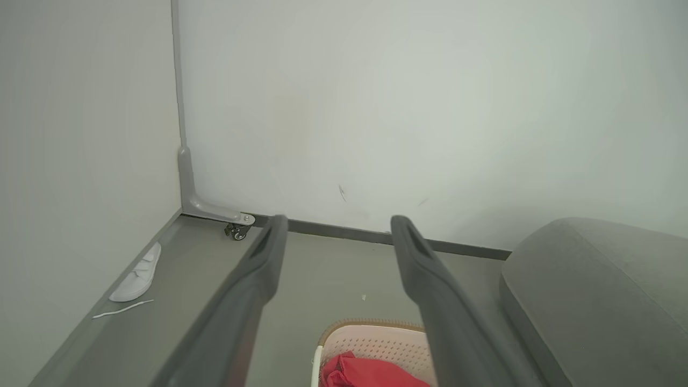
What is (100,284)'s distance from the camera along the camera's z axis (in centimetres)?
45.6

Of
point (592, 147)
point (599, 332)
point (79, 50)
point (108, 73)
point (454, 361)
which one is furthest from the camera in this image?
point (592, 147)

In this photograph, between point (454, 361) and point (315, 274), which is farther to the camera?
point (315, 274)

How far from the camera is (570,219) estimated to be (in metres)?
0.612

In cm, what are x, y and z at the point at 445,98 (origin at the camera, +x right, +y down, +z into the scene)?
(25.8, -22.0, 66.7)

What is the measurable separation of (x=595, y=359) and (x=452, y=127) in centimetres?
56.0

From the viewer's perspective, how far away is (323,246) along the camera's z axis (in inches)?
32.65

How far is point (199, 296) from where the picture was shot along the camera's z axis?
0.598 meters

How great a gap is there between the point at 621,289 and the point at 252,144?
837 millimetres

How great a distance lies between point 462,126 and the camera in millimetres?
706

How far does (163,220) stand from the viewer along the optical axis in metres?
0.641

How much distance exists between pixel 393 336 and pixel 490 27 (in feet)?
2.248

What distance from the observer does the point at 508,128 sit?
0.713 m

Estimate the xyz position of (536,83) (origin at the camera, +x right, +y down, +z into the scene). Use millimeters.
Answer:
(484, -257, 651)

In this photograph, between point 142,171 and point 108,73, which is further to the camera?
point 142,171

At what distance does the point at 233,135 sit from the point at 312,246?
0.394 m

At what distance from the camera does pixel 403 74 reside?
2.089ft

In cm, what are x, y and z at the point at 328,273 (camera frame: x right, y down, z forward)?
(-4.2, 24.5, 74.3)

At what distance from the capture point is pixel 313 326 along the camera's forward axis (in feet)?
1.963

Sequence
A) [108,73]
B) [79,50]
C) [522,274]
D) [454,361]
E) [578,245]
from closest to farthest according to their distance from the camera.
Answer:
1. [454,361]
2. [79,50]
3. [108,73]
4. [578,245]
5. [522,274]

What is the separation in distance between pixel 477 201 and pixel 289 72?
26.24 inches

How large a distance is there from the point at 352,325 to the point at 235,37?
639 mm

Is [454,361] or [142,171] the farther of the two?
[142,171]
